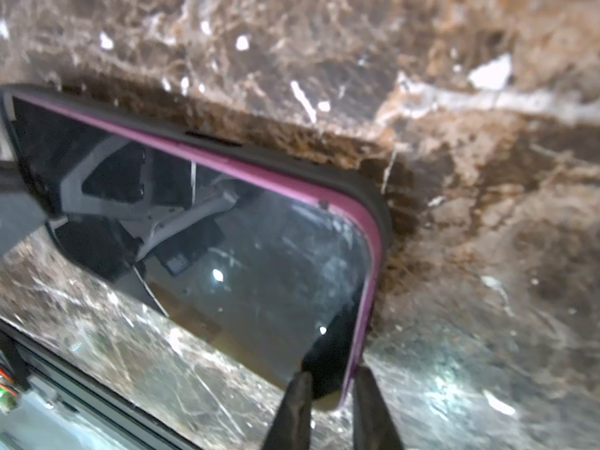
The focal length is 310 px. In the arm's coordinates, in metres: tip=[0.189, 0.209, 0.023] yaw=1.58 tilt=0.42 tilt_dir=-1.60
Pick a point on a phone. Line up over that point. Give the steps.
Phone: pixel (242, 237)
Spot straight below the gripper: (329, 385)
Error right in the image ≈ -0.027 m
Error up in the image ≈ 0.041 m
Image right, in the arm's axes = (cos(yaw), sin(yaw)) = (cos(1.58), sin(1.58)) = (-0.009, 1.000)
Image up, in the arm's axes = (-sin(yaw), cos(yaw)) = (-1.000, -0.009)
Move = error right × image right + error up × image up = -0.027 × (-0.009, 1.000) + 0.041 × (-1.000, -0.009) = (-0.041, -0.027) m
New position = tip + move = (0.189, 0.209) + (-0.041, -0.027) = (0.148, 0.182) m
Length of the move = √((-0.041)² + (-0.027)²) = 0.049 m
Lined up before the move (within 0.02 m)? 0.049 ≥ 0.02, so no
